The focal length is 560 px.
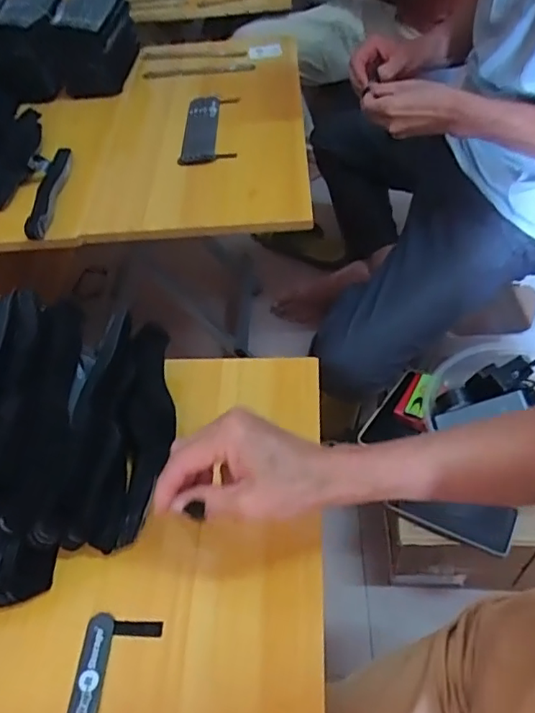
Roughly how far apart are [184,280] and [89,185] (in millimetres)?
291

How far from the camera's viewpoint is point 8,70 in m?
0.861

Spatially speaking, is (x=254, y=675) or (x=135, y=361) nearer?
(x=254, y=675)

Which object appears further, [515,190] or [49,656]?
[515,190]

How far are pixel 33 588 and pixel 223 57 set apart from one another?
3.221 ft

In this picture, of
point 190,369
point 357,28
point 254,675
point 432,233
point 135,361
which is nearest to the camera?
point 254,675

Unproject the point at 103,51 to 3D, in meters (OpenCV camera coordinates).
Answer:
(-0.270, -0.503, 0.916)

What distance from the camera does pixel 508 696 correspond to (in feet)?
1.121

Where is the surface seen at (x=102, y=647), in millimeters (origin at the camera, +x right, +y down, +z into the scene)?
(-115, 203, 386)

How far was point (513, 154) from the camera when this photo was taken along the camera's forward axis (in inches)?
30.68

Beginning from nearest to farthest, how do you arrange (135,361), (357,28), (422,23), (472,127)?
(135,361), (472,127), (357,28), (422,23)

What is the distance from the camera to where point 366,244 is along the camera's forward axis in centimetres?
117.2

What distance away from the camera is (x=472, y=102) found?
29.47 inches

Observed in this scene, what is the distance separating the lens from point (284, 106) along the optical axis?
1167 millimetres

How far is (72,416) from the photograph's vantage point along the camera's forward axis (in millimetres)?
446

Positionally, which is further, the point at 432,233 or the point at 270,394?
the point at 432,233

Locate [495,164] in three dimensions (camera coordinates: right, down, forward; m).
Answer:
(0.329, -0.277, 0.803)

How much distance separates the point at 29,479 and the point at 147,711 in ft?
0.578

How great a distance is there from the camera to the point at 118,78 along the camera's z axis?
952 mm

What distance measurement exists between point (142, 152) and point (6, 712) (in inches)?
35.02

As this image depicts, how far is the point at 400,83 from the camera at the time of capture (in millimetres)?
773

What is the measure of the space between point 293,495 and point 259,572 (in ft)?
0.361

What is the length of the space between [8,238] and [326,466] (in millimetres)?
556
